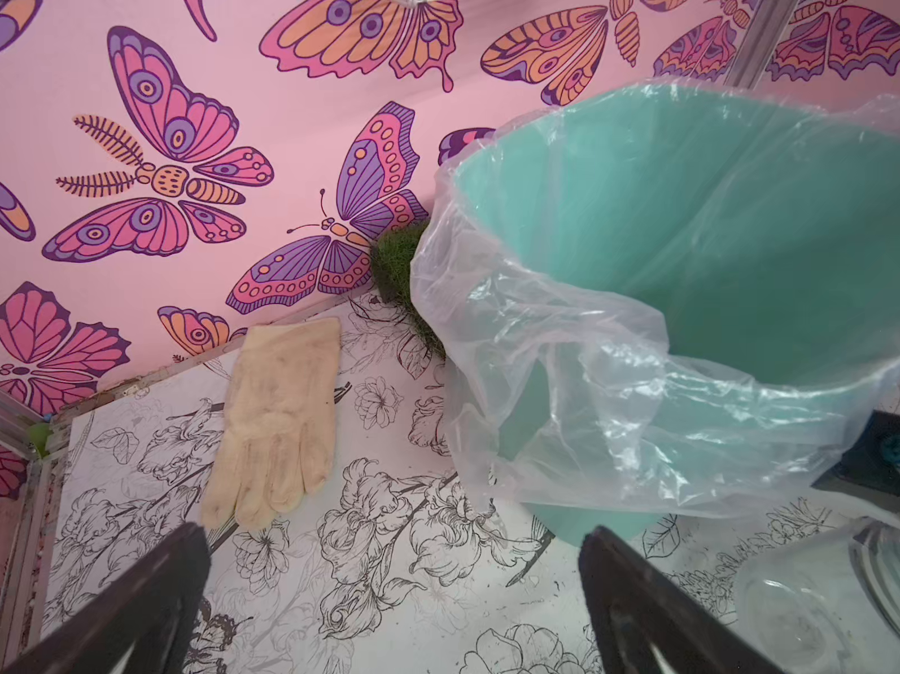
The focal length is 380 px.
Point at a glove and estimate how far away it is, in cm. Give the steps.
Pixel: (275, 452)
Endpoints: (256, 529), (304, 323)
Apparent size = √((304 - 256)² + (529 - 323)²) = 212 px
Actual size ≈ 24.3 cm
Depth = focal length × actual size / apparent size = 380 × 24.3 / 212 = 43.6 cm
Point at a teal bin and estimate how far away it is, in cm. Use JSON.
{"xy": [682, 280], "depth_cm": 32.0}
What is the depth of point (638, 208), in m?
0.32
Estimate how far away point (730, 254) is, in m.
0.28
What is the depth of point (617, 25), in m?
0.51
